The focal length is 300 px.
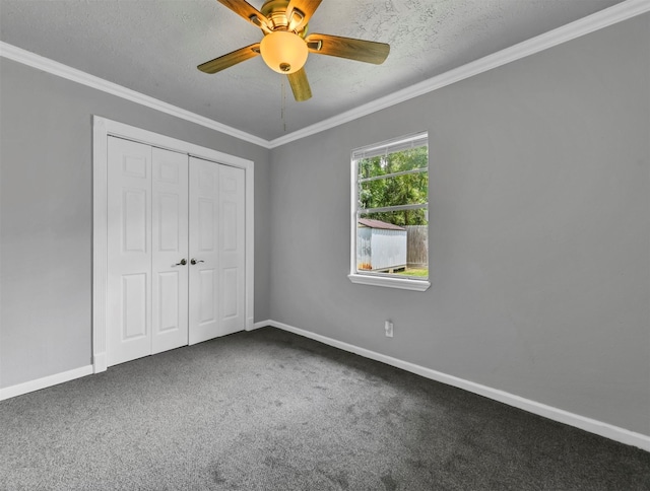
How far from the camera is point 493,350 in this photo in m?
2.30

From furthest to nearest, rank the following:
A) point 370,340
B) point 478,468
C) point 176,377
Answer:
point 370,340
point 176,377
point 478,468

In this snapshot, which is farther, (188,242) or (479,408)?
(188,242)

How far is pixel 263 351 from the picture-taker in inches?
127

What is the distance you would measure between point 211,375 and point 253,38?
8.79ft

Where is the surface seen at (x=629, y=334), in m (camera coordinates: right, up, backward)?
(1.81, -0.53, -1.81)

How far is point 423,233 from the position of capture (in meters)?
2.76

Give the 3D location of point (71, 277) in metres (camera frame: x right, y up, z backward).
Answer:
(-2.12, -0.27, -2.54)

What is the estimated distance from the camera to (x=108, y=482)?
4.84 ft

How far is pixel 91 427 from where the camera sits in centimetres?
190

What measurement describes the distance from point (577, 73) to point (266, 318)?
12.9 ft

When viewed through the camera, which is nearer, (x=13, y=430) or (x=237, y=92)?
(x=13, y=430)

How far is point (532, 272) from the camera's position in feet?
6.96

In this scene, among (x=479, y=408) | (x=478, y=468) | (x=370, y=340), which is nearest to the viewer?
(x=478, y=468)

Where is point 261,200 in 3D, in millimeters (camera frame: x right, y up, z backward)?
(-855, 609, -4082)

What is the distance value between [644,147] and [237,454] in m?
2.90

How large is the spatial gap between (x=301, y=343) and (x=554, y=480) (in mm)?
2433

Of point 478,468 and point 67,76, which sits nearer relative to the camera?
point 478,468

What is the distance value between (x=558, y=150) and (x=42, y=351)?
4.09 meters

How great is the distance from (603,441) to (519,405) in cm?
45

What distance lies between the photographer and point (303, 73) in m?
1.94

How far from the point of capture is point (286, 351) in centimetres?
324

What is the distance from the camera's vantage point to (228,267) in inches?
148
